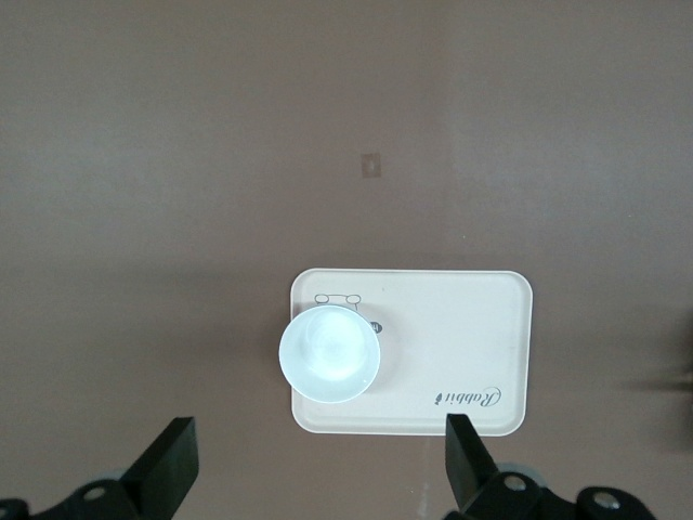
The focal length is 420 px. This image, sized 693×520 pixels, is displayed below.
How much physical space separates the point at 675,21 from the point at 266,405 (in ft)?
2.267

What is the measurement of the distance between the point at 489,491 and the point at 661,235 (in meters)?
0.560

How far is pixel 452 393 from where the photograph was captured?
0.551m

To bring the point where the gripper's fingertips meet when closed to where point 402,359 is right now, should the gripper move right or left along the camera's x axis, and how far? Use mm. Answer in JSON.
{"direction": "right", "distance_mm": 79}

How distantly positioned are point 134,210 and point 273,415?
32.4cm

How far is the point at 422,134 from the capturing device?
0.517 meters

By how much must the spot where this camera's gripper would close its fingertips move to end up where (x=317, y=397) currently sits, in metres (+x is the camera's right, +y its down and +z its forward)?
(-0.028, 0.096, 0.339)

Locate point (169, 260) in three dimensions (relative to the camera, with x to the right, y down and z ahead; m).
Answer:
(-0.234, -0.005, 0.543)

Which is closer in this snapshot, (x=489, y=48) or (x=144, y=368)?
(x=489, y=48)

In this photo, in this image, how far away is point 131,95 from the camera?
521mm

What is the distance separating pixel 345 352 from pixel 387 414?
0.106 m

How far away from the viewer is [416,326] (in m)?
0.543

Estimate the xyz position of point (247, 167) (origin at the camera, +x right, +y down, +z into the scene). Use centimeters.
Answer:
(-12.9, -12.2, 52.7)

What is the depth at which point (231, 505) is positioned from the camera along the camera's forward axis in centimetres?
57.9

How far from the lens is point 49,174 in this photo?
1.754ft

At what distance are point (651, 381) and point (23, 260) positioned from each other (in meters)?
0.841

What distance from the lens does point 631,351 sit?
21.30 inches

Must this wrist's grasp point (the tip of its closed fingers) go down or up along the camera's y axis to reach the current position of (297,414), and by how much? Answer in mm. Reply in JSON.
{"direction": "down", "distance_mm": 138}

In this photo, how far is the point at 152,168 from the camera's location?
530 mm

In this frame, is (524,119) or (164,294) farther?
(164,294)

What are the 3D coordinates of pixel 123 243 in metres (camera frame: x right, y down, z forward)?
(-0.294, -0.028, 0.542)

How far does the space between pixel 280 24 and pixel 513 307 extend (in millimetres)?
455

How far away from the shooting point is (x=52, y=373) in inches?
22.23

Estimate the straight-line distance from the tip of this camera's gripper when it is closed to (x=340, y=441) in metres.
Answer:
0.437
